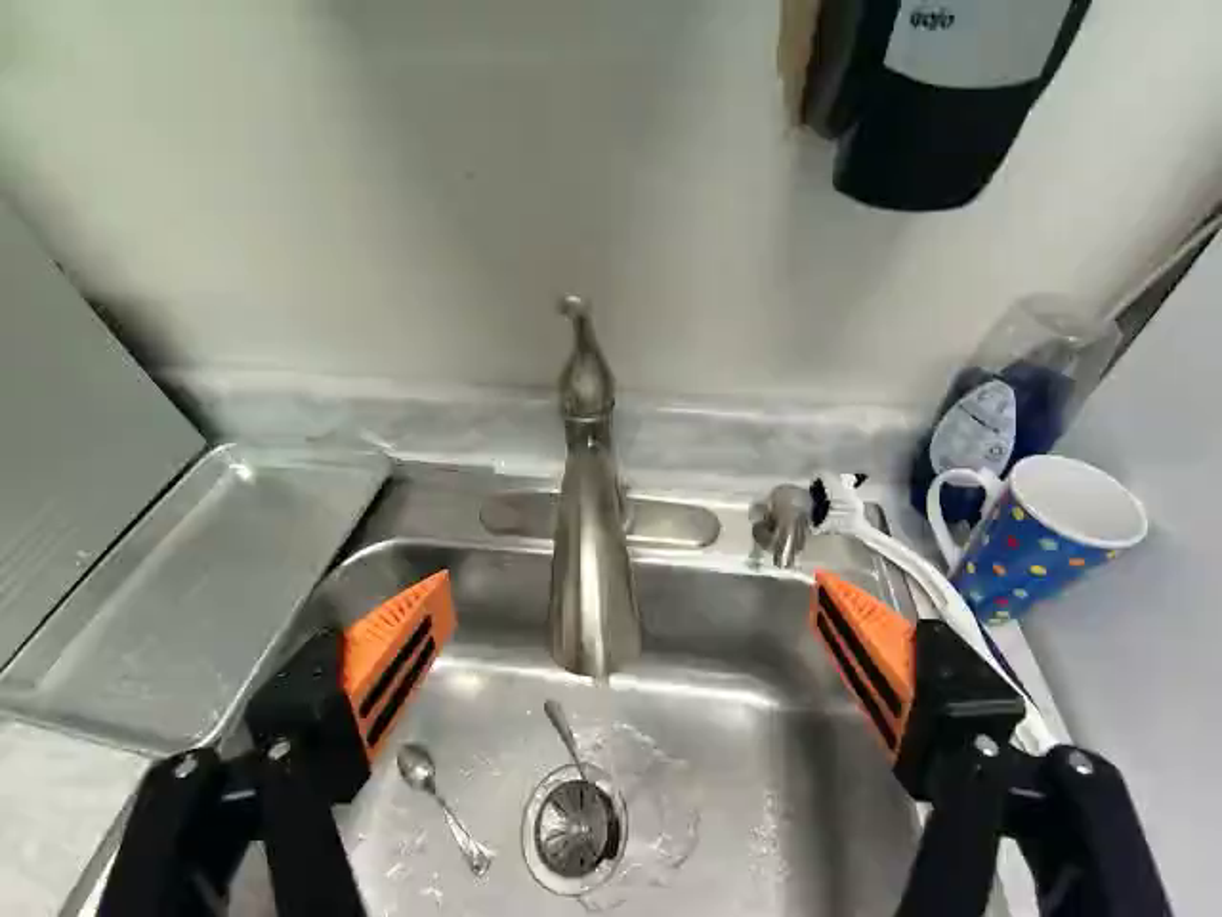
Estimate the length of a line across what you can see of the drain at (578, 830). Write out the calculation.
Physical span ≈ 11.0 cm
Opposite edges: (524, 830), (625, 830)
Span in the image = 625 − 524 = 101 px
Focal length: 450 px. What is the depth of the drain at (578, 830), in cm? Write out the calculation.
Depth = focal length × physical span ÷ span in the image = 450 × 11.0 ÷ 101 = 49.0 cm
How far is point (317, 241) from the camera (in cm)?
41.3
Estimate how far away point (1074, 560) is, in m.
0.318
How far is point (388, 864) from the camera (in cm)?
46.1
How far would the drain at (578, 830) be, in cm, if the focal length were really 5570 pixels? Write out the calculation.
Depth = focal length × physical span ÷ span in the image = 5570 × 11.0 ÷ 101 = 606.6 cm
